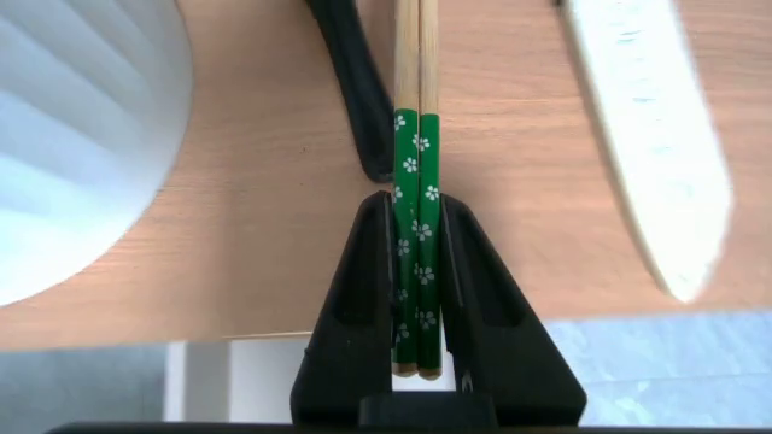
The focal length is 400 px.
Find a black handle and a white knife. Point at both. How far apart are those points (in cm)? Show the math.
Black handle: at (350, 98), depth ≈ 16.3 cm
White knife: at (653, 157), depth ≈ 16.6 cm
Difference in the image plane ≈ 13.0 cm
Depth difference = 16.6 − 16.3 = 0.3 cm
Distance = √(difference in the image plane² + depth difference²) = √(13.0² + 0.3²) = 13.0 cm
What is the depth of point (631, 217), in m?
0.168
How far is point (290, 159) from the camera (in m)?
0.164
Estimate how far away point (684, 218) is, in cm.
16.4
